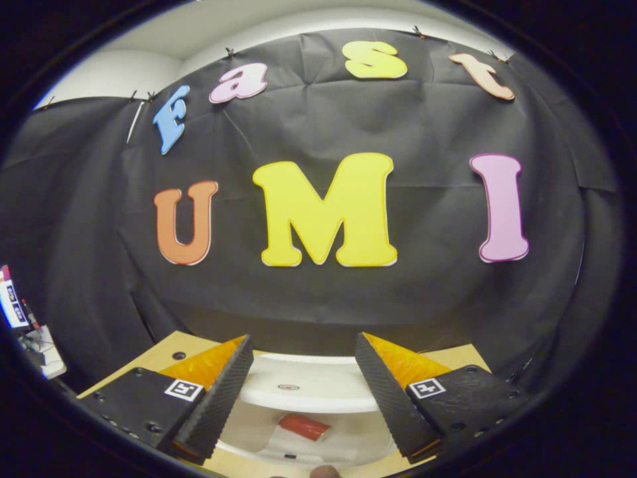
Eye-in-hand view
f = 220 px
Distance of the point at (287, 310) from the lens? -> ~22.1 inches.
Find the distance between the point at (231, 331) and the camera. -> ~24.1 inches.
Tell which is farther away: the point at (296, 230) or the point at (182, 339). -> The point at (182, 339).
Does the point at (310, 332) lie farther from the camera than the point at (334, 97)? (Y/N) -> Y.
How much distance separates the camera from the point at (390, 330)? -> ~20.0 inches.
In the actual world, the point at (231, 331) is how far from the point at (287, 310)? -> ~9.7 inches.
